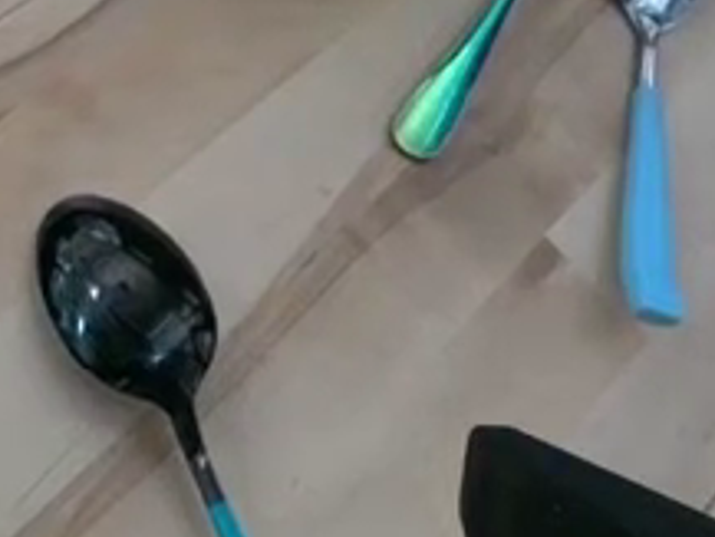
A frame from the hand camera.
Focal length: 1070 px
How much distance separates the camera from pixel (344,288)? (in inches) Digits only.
12.3
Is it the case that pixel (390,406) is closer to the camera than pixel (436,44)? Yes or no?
yes
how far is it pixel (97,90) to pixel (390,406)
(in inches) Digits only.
4.8
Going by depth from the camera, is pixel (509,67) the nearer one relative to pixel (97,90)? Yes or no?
no
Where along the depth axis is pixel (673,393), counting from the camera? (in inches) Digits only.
13.6
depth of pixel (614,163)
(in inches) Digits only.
14.5
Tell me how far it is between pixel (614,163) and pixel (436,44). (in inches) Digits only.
2.7
